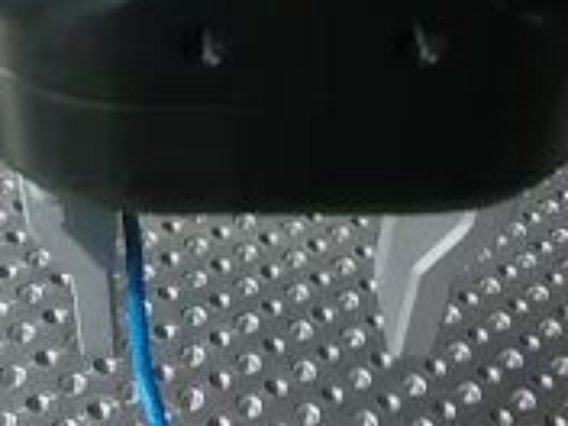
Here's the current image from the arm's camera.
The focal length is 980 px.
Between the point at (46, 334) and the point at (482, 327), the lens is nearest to the point at (46, 334).
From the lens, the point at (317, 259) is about 15.7 inches away.
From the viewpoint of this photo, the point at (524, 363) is 14.9 inches away.
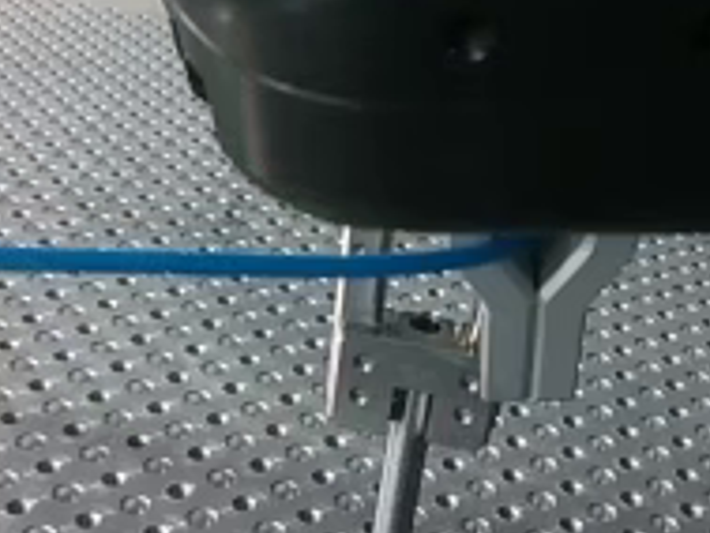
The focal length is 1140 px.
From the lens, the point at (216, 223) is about 20.5 inches away.
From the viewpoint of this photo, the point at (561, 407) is 16.3 inches away.
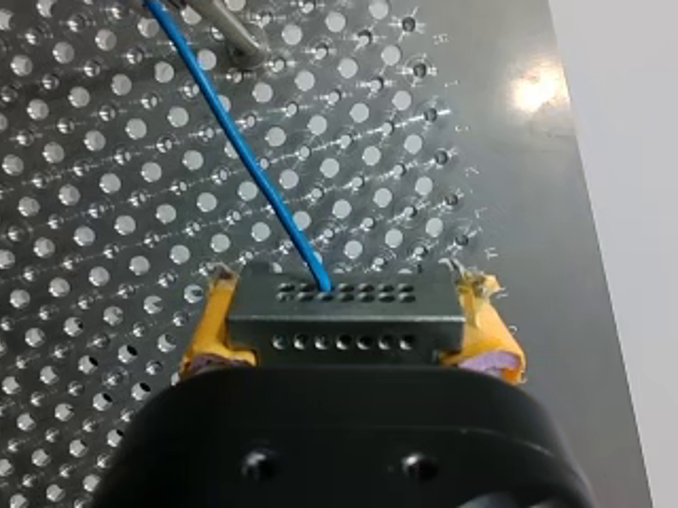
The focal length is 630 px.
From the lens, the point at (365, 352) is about 4.5 inches away.
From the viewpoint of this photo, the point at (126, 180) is 11.7 inches away.
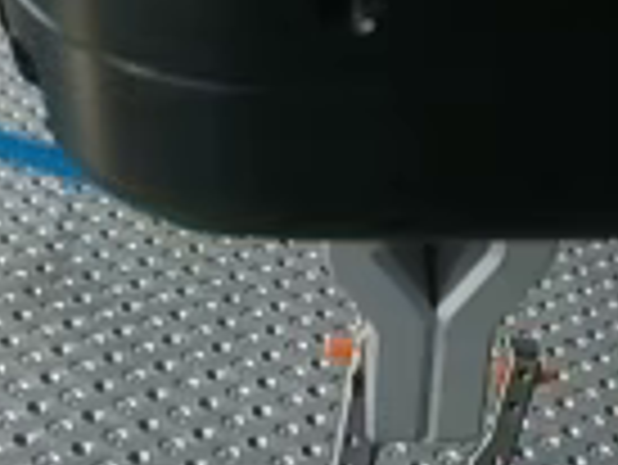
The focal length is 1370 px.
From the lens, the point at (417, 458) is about 19.7 inches away.
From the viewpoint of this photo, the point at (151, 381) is 20.4 inches away.
